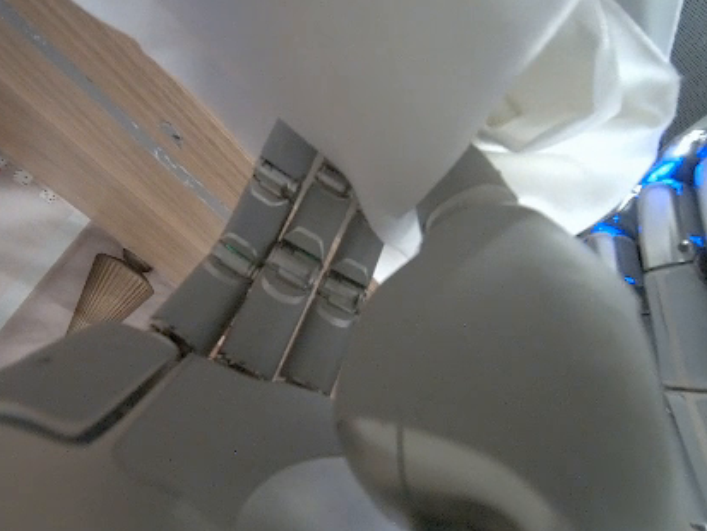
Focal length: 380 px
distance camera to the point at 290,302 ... 9.0 cm
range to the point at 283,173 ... 9.9 cm
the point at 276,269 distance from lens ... 9.1 cm
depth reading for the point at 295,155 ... 10.2 cm
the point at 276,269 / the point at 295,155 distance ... 3.0 cm
